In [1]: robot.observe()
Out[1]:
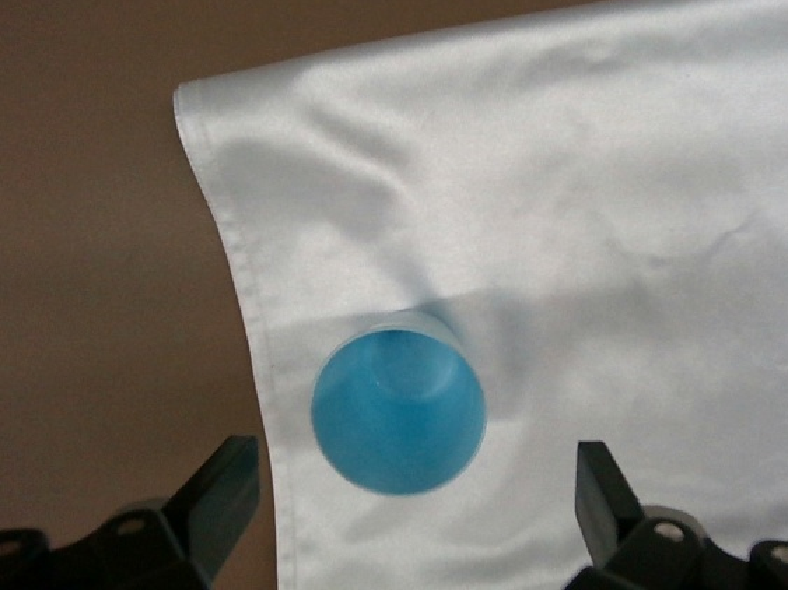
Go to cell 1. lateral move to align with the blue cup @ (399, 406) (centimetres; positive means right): -2.0
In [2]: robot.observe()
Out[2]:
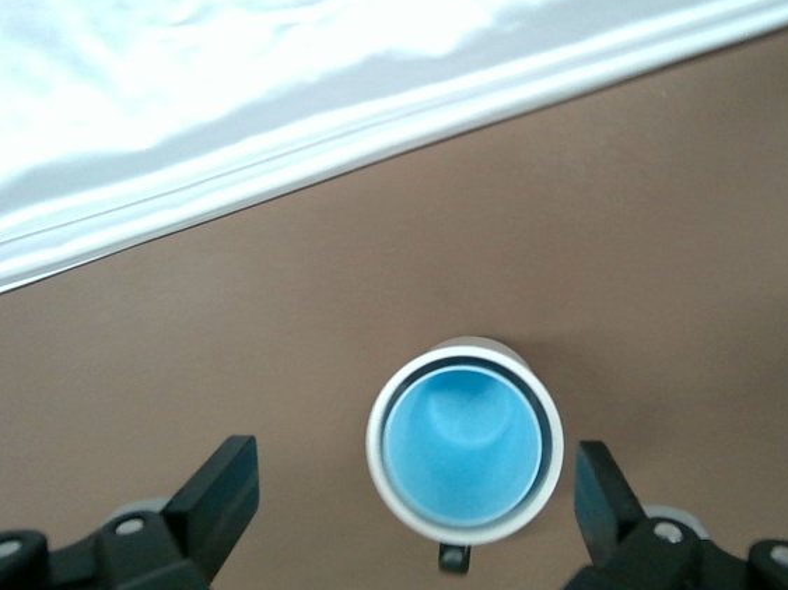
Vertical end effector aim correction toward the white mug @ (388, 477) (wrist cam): down
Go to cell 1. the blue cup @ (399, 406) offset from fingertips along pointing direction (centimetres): 14.3
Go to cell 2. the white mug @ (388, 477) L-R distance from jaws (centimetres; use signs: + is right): -2.1
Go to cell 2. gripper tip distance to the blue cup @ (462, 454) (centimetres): 17.2
